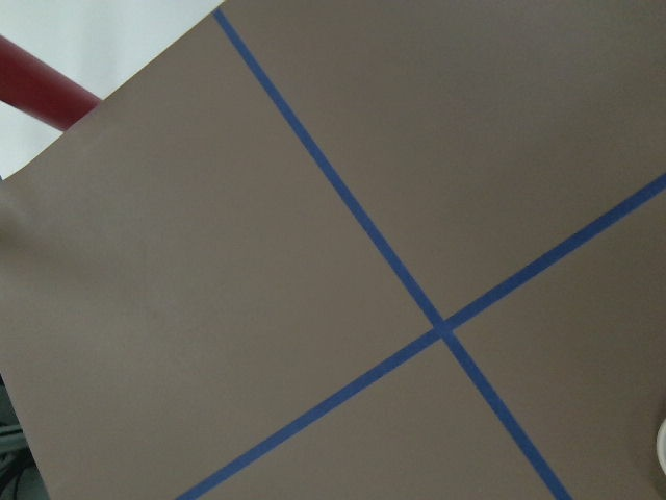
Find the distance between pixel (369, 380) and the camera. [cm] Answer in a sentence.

The distance from the camera to pixel (369, 380) is 38.8 cm.

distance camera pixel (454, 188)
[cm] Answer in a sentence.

Pixel (454, 188) is at a depth of 39.0 cm.

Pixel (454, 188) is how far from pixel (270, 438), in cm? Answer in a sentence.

Between pixel (270, 438) and pixel (454, 188), the distance is 25.5 cm.

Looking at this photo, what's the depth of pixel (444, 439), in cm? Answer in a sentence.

Pixel (444, 439) is at a depth of 36.8 cm.

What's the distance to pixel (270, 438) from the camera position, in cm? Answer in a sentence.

The camera sees pixel (270, 438) at a depth of 40.2 cm.

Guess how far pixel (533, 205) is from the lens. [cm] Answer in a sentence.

Pixel (533, 205) has a depth from the camera of 37.3 cm.

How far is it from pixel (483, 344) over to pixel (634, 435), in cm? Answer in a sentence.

Measured in 3D, the distance from pixel (483, 344) to pixel (634, 435) is 11.7 cm.

